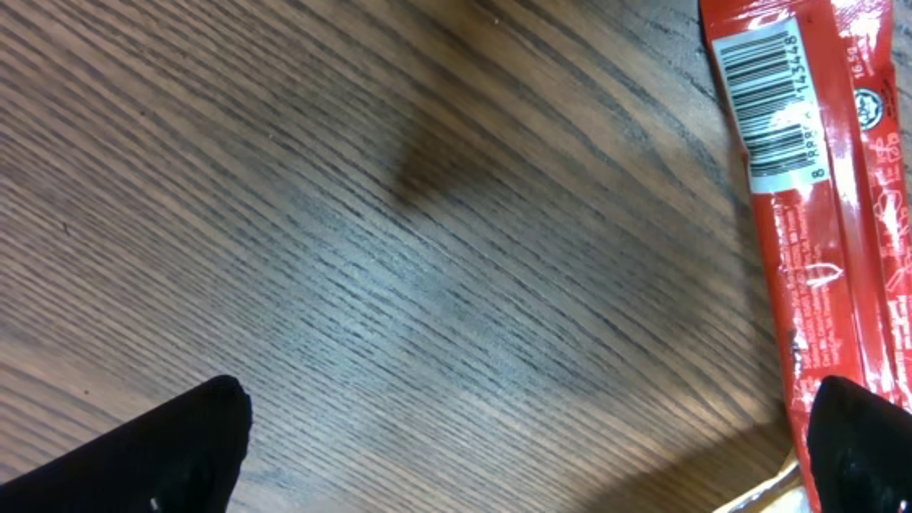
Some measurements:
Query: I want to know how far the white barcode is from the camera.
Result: ~0.103 m
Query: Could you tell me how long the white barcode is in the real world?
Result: ~0.032 m
